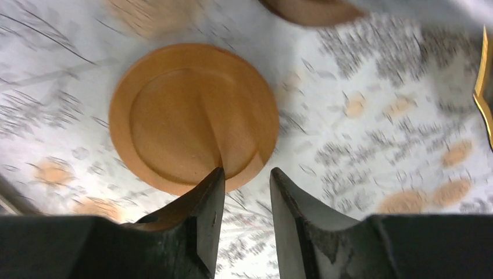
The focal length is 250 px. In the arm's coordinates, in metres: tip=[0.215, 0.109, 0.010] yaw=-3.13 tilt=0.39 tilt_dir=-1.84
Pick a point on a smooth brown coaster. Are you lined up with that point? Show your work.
Smooth brown coaster: at (194, 114)
Where the gripper would land: (246, 169)
Gap right in the image ≈ -0.027 m
Gap up in the image ≈ 0.036 m
Image right, in the arm's axes = (cos(yaw), sin(yaw)) = (cos(-3.13), sin(-3.13)) = (-1.000, -0.012)
Image up, in the arm's axes = (-sin(yaw), cos(yaw)) = (0.012, -1.000)
Move = gap right * image right + gap up * image up = -0.027 * (-1.000, -0.012) + 0.036 * (0.012, -1.000) = (0.027, -0.036) m
Target = tip + move = (0.215, 0.109) + (0.027, -0.036) = (0.242, 0.073) m
Distance to move = sqrt(0.027^2 + (-0.036)^2) = 0.045 m
Lined up (within 0.02 m)? 0.045 >= 0.02, so no
